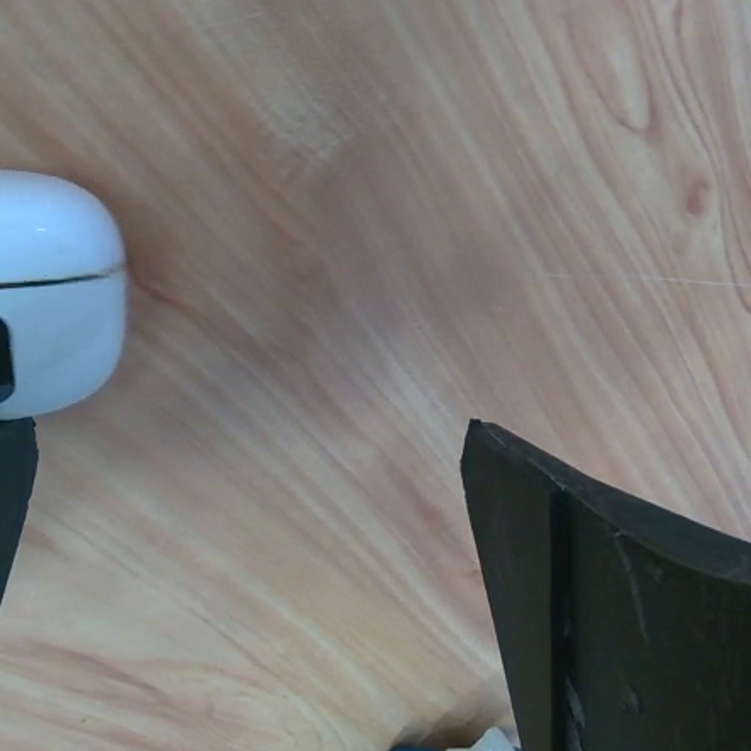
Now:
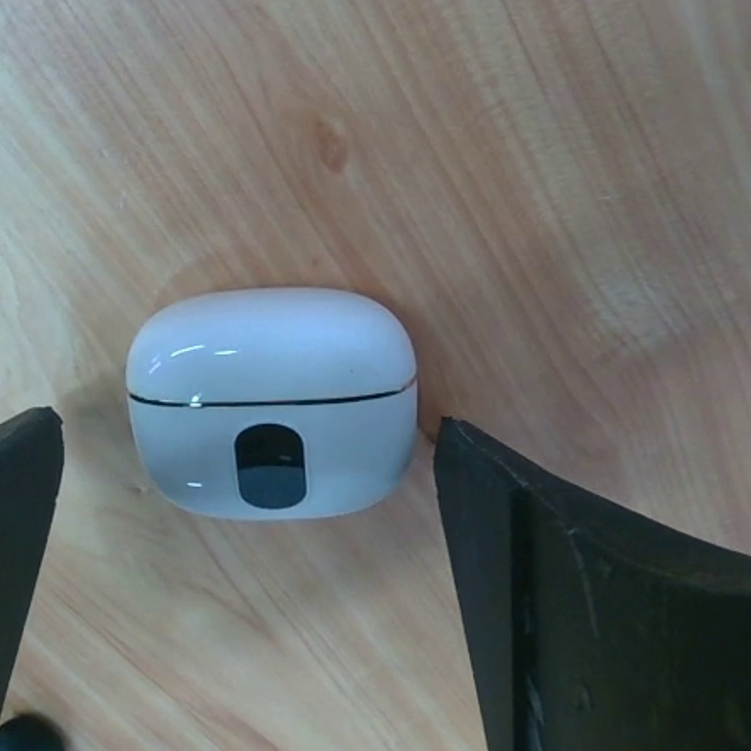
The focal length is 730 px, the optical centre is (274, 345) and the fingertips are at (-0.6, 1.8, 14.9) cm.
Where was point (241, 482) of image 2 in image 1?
out of view
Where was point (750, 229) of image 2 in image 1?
[384, 30]
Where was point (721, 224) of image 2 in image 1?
[360, 29]
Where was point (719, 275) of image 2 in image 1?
[369, 78]
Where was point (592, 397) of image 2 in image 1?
[290, 218]
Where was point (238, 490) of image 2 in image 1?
out of view
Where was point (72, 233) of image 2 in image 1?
out of view
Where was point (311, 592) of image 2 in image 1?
[78, 487]
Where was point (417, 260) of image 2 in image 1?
[88, 107]
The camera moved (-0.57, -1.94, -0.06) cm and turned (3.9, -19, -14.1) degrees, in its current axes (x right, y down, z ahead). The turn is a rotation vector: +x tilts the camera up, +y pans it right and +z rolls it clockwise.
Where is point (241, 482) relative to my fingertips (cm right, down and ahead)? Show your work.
Same point in image 1: out of view, so can't triangulate
Estimated depth ≈ 13.1 cm
Right of the camera = (x − centre x) × depth / focal length = (241 − 274) × 13.1 / 730 = -0.6 cm
Down from the camera = (y − centre y) × depth / focal length = (482 − 345) × 13.1 / 730 = 2.5 cm
From the fingertips = (right, down, depth) − fingertips = (-0.6, 2.5, 13.1) − (-0.6, 1.8, 14.9) = (0.0, 0.7, -1.8) cm
Would closing now pinch that exact spot? yes
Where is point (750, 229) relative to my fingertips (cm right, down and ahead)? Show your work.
Same point in image 1: (384, 30)
Lens distortion: small
Without the rotation = (384, 30) rotated by (-3.9, 19, 14.1) degrees = (726, 122)
Parallax in y = 122 − 229 = -107 px
Pixels from centre = 122 − 345 = -223 px
Depth = (focal length × move down − pixels from centre × move ahead) / parallax = (730 × (-1.94) − (-223) × (-0.06)) / (-107) = (-1416.2 − 13.38) / (-107) = -1429.58 / (-107) = 13.4 cm
Right of the camera = (x − centre x) × depth / focal length = (750 − 274) × 13.4 / 730 = 8.7 cm
Down from the camera = (y − centre y) × depth / focal length = (229 − 345) × 13.4 / 730 = -2.1 cm
From the fingertips = (right, down, depth) − fingertips = (8.7, -2.1, 13.4) − (-0.6, 1.8, 14.9) = (9.3, -3.9, -1.5) cm
Would closing now pinch that exact spot? no
